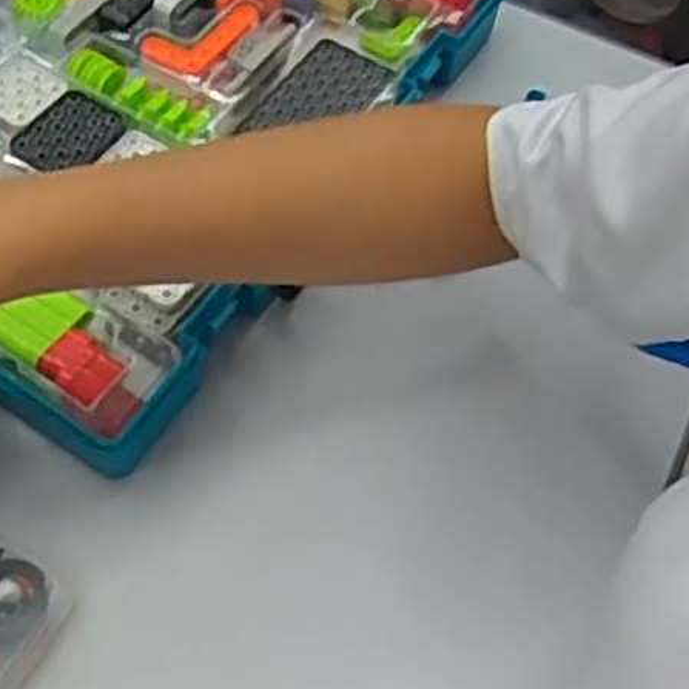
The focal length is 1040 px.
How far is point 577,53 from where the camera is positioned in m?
0.63

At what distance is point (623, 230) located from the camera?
0.35 metres

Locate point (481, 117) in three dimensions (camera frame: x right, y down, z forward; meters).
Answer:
(0.055, -0.093, 0.419)

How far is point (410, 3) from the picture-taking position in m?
0.58

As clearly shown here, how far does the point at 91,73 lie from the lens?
1.749 feet

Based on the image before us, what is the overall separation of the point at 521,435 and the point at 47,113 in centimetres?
28.0

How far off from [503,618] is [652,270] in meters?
0.17

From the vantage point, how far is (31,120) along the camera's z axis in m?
0.51

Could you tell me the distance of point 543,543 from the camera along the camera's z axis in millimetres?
463

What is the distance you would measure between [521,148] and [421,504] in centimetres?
16.6

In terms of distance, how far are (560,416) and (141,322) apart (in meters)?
0.20

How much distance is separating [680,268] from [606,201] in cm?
3.5

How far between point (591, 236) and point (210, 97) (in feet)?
0.80

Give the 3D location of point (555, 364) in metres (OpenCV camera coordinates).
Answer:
(0.100, 0.008, 0.505)

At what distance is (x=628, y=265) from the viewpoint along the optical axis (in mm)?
355

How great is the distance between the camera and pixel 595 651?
1.026ft

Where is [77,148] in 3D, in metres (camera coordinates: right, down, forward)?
(-0.132, -0.097, 0.504)

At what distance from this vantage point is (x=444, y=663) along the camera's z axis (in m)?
0.43
